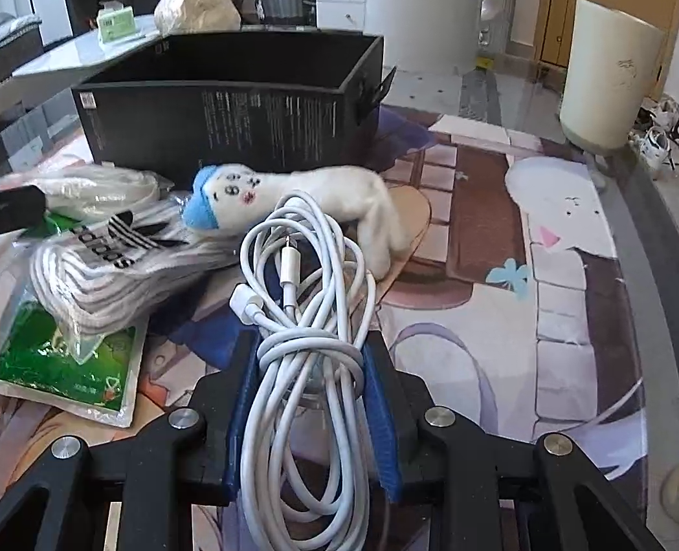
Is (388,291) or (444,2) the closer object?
(388,291)

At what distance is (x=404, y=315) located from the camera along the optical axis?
172mm

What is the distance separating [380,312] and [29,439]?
0.16 metres

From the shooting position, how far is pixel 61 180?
0.17 metres

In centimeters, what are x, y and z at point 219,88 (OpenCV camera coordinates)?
(-5.7, -8.9, 16.9)

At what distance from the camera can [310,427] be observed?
0.446 ft

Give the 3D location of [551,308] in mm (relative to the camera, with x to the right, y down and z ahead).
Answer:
(103, 18, 174)

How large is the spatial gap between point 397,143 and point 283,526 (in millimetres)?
253

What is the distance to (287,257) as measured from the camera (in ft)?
0.43

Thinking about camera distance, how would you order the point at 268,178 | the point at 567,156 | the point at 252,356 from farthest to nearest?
the point at 567,156
the point at 268,178
the point at 252,356

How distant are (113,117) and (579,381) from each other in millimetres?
281

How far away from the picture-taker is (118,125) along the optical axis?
0.20 m

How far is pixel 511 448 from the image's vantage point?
0.08m

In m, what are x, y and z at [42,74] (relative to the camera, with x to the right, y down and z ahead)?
(-0.890, -0.594, 0.831)

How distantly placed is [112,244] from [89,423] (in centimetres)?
7.5

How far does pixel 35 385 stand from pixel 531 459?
178mm

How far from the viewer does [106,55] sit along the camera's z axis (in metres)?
0.81

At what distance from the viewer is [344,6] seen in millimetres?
1663

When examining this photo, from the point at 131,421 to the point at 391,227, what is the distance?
14.0 cm

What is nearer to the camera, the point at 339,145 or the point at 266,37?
the point at 339,145

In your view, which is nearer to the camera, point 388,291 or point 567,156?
point 388,291

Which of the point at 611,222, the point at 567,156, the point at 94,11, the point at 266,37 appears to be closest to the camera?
the point at 611,222

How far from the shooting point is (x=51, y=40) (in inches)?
81.92
